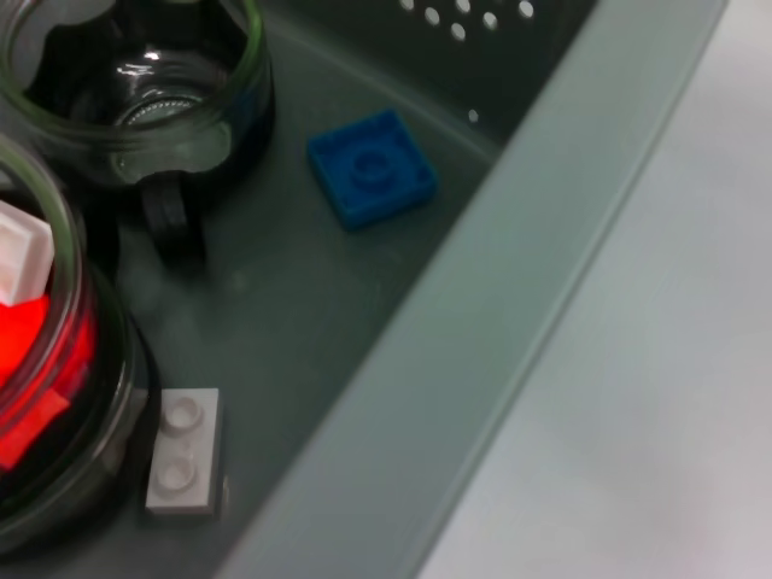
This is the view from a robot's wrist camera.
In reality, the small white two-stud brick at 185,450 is 17 mm wide.
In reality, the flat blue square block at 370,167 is 34 mm wide.
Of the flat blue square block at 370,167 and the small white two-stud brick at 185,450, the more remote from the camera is the flat blue square block.
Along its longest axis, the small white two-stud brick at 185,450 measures 33 mm.
